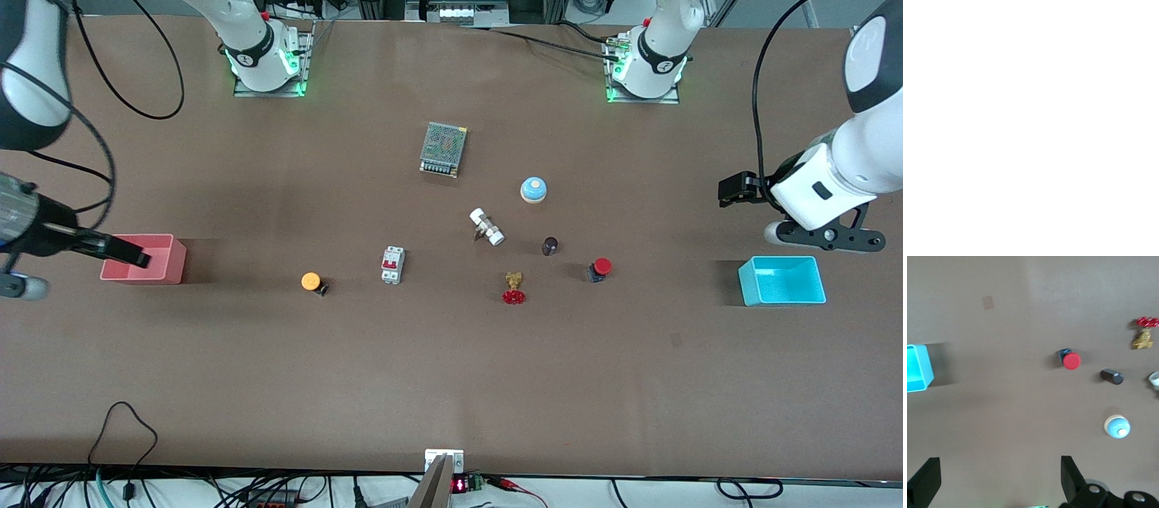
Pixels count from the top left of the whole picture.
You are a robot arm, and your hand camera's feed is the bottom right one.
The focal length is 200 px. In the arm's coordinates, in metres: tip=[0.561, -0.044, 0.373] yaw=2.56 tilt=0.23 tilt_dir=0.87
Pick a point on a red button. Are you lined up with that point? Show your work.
Red button: pixel (1070, 361)
Spot straight below the gripper: (1014, 362)
Error right in the image ≈ 0.128 m
Error up in the image ≈ 0.017 m
Image right, in the arm's axes = (cos(yaw), sin(yaw)) = (cos(2.56), sin(2.56)) = (-0.836, 0.549)
Image up, in the arm's axes = (-sin(yaw), cos(yaw)) = (-0.549, -0.836)
Move = error right × image right + error up × image up = 0.128 × (-0.836, 0.549) + 0.017 × (-0.549, -0.836) = (-0.116, 0.056) m
Target = tip + move = (0.561, -0.044) + (-0.116, 0.056) = (0.445, 0.012) m
Length of the move = √((-0.116)² + 0.056²) = 0.129 m
Lined up (within 0.02 m)? 0.129 ≥ 0.02, so no
